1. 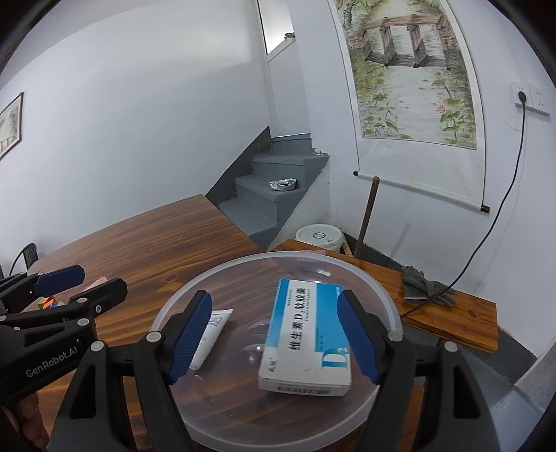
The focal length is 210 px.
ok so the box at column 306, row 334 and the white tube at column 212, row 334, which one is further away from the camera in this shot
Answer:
the white tube
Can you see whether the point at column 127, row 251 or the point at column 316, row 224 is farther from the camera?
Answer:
the point at column 316, row 224
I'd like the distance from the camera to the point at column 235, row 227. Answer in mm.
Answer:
459 millimetres
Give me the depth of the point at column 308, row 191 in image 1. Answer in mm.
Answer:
1385 millimetres
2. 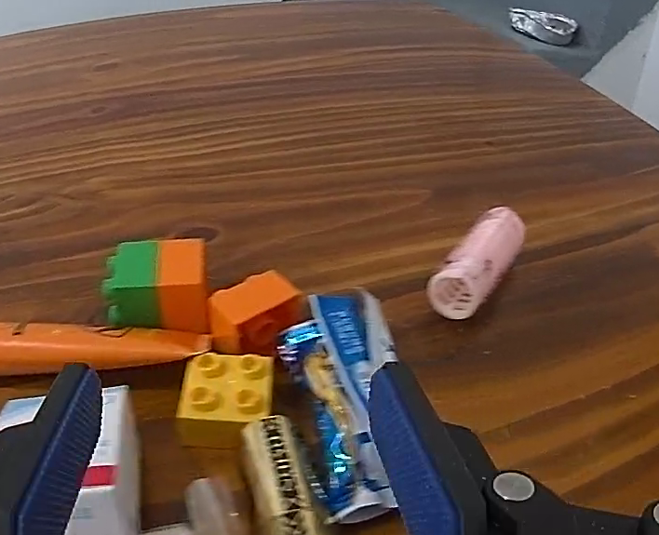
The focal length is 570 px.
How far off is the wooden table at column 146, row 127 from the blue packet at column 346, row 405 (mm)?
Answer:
294 millimetres
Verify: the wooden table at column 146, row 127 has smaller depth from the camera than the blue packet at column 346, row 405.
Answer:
no
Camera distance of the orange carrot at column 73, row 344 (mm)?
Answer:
206 millimetres
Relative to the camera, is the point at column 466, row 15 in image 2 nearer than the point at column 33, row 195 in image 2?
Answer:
no
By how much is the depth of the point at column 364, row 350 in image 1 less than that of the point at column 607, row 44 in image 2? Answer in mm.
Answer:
1198 millimetres
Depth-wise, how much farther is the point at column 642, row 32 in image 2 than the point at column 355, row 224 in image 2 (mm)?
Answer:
948 millimetres
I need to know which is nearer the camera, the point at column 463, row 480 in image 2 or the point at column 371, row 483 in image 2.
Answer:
the point at column 463, row 480 in image 2
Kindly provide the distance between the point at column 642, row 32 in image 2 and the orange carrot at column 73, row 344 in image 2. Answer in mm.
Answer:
1559 millimetres
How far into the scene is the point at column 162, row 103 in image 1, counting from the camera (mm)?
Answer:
1466 millimetres
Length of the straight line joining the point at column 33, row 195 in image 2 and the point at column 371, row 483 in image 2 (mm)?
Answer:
271 millimetres
